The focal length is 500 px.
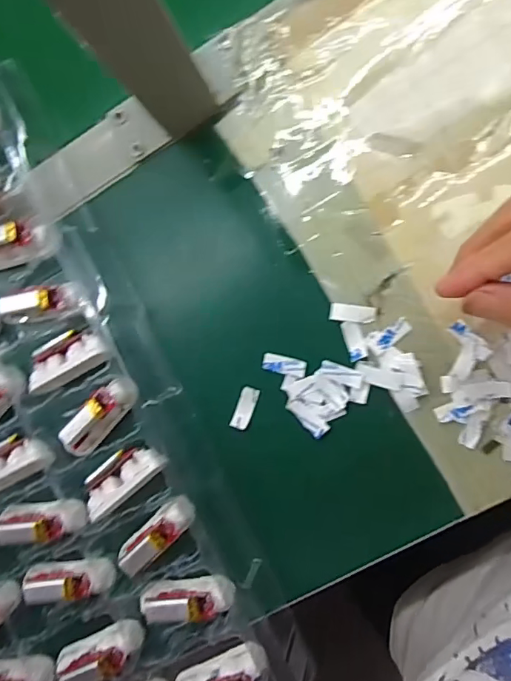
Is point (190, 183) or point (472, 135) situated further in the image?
point (190, 183)

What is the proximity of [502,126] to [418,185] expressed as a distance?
5.7 cm

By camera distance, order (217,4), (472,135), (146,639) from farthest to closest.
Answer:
(217,4) > (146,639) > (472,135)

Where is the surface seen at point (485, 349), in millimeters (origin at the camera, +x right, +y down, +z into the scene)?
(135, 5, 296)

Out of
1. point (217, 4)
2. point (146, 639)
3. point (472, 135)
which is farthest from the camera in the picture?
point (217, 4)

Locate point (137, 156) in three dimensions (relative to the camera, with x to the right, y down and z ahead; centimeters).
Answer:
(-7.9, -12.3, 33.6)

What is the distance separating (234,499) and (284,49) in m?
0.288

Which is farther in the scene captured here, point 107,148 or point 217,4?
point 217,4

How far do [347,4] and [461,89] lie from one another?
0.088 m

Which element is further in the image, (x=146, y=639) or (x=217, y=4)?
(x=217, y=4)

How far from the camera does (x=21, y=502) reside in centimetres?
34.8

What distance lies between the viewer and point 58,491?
325mm

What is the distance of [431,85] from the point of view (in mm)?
309

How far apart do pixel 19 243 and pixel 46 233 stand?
18mm

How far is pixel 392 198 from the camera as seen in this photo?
314 millimetres

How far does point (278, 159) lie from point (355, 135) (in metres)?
0.050

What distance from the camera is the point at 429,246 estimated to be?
30.9 centimetres

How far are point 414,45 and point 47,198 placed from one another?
0.253 meters

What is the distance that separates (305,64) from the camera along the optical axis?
31.7 centimetres

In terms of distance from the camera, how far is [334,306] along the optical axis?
31.9 cm

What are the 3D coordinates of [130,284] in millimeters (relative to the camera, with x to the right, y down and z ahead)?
(-84, -38, 339)

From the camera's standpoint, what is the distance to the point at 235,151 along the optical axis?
12.95 inches

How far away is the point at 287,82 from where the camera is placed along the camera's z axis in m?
0.320
